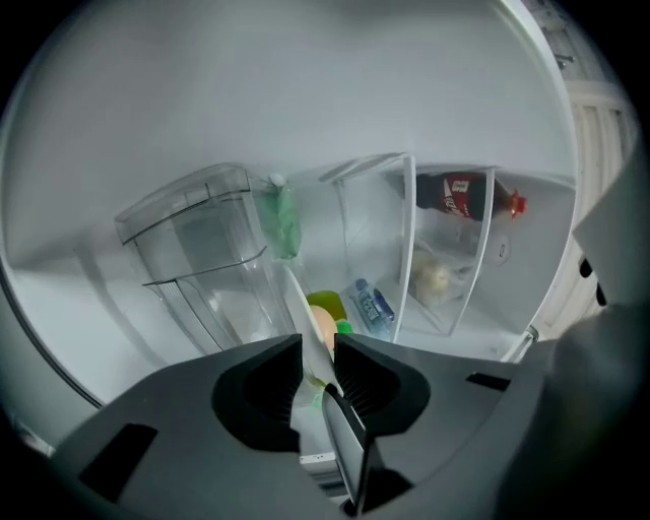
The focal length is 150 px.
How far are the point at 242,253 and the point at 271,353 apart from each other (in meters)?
0.084

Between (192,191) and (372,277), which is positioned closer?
(192,191)

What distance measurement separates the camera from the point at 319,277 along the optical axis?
1.631ft

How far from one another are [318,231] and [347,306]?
262 millimetres

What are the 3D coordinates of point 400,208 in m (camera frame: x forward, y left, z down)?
(0.460, -0.251, -0.158)

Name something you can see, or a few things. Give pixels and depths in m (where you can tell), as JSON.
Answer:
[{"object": "cola bottle", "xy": [458, 196], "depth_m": 0.252}, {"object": "egg", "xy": [321, 328]}, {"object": "clear drawer", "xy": [202, 254]}, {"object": "plate", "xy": [300, 323]}]

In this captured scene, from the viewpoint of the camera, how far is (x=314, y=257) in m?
0.469

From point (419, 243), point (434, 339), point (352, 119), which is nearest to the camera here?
point (352, 119)

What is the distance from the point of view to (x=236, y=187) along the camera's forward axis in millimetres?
106

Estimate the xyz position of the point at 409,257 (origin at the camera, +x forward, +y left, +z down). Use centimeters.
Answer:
(18.1, -11.0, 0.1)

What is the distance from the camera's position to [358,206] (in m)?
0.434

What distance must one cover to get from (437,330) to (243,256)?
19.63 inches

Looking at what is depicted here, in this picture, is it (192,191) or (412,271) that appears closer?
(192,191)

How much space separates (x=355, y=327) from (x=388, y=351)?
38.6 cm

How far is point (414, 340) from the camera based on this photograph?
0.345 metres

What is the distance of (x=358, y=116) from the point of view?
61mm

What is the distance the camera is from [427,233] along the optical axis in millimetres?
495

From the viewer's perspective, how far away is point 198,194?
0.090 metres
